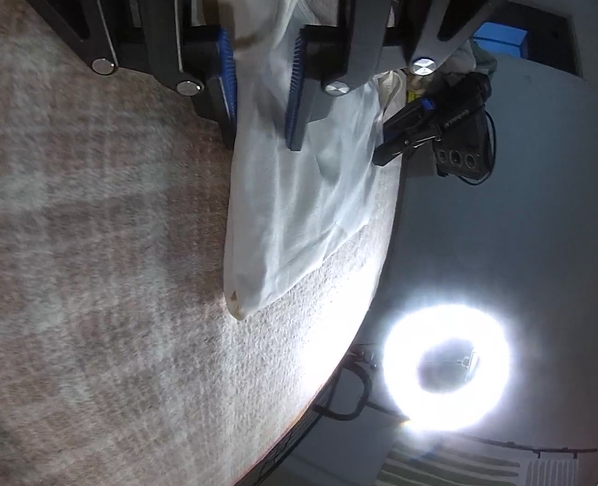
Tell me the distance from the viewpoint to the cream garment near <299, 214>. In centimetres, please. 15.4 centimetres
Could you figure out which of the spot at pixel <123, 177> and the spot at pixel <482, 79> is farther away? The spot at pixel <482, 79>
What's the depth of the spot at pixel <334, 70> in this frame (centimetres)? 7.2 centimetres
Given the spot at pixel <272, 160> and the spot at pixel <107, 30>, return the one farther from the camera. The spot at pixel <272, 160>
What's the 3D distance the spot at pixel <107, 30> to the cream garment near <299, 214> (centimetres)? 12.6 centimetres
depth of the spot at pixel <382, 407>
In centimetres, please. 94.4 centimetres
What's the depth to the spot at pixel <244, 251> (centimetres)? 12.7 centimetres
